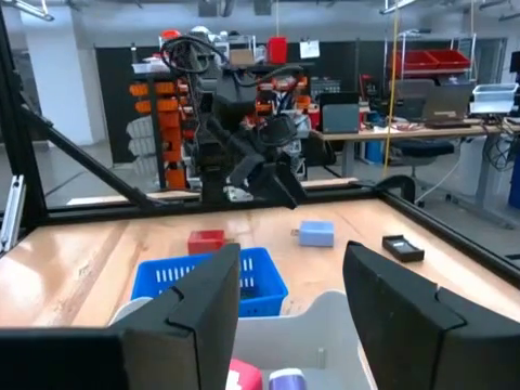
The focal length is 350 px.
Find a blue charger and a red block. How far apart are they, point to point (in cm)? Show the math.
Blue charger: pixel (316, 236), depth ≈ 54.6 cm
Red block: pixel (206, 239), depth ≈ 53.0 cm
Difference in the image plane ≈ 17.0 cm
Depth difference = 54.6 - 53.0 = 1.6 cm
Distance = sqrt(difference in the image plane^2 + depth difference^2) = sqrt(17.0^2 + 1.6^2) = 17.1 cm
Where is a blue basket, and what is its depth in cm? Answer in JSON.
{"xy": [263, 288], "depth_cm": 40.7}
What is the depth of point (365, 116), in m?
2.67
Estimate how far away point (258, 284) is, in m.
0.42
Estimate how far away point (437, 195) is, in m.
3.27
